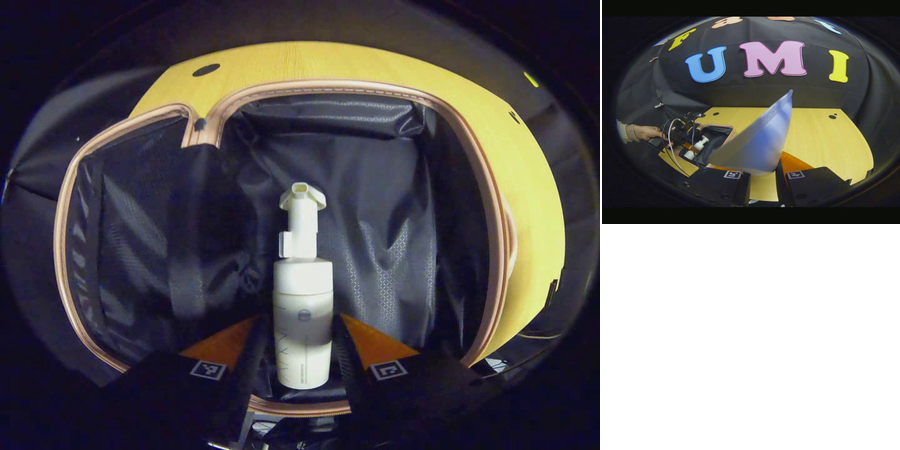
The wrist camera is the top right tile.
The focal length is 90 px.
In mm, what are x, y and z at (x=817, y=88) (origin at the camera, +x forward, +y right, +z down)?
(490, 438, -199)

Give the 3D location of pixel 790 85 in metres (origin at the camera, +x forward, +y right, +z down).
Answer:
(0.546, 0.244, -0.195)

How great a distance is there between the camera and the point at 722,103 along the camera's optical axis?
78.0 cm

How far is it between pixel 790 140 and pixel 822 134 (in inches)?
7.36

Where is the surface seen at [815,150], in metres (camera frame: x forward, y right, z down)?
(0.294, 0.275, 0.182)

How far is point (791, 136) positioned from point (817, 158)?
7.46 inches

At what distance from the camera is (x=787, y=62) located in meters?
0.446

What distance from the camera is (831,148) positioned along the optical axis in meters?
0.268

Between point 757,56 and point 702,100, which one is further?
point 702,100

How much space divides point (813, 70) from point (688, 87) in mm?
886

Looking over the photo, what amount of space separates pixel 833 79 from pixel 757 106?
63.3 cm

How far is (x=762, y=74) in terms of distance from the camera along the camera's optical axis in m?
0.539

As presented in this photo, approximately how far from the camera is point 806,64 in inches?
16.33

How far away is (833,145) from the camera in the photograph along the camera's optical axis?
274 millimetres

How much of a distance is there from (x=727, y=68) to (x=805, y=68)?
0.499 meters

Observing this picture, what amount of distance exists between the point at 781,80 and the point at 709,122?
1.940 feet

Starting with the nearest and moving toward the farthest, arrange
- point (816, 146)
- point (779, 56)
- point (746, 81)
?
point (816, 146) < point (779, 56) < point (746, 81)

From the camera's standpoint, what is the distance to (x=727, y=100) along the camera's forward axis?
2.442 feet

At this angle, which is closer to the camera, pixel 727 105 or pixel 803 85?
pixel 803 85

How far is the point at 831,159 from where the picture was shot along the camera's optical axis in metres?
0.215

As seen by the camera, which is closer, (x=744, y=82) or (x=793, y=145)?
(x=793, y=145)

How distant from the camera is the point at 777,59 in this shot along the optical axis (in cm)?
45.1

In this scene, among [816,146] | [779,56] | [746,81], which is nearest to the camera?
[816,146]
